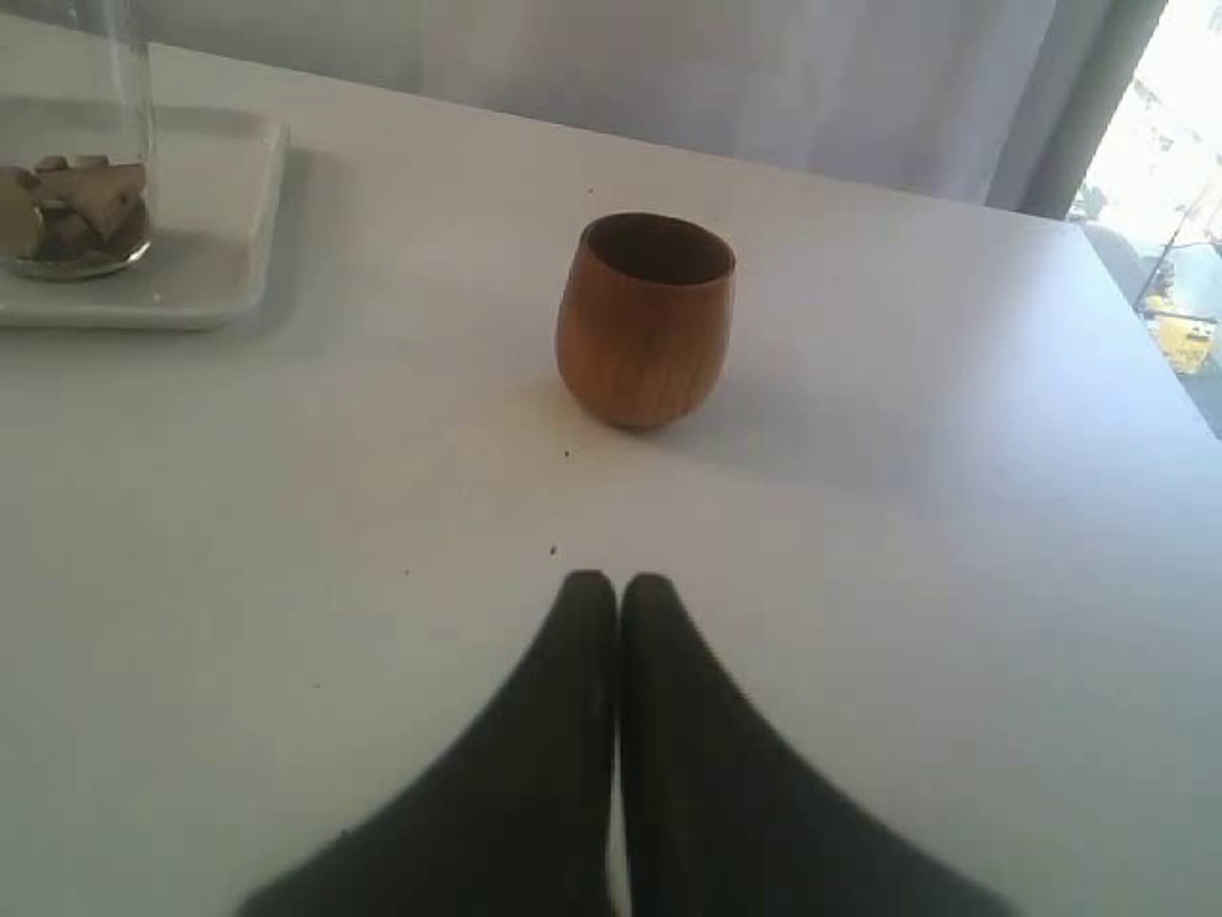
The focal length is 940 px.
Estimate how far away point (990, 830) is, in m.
0.286
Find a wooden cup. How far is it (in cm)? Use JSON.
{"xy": [642, 333], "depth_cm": 38.5}
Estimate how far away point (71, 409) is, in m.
0.385
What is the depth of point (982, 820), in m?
0.288
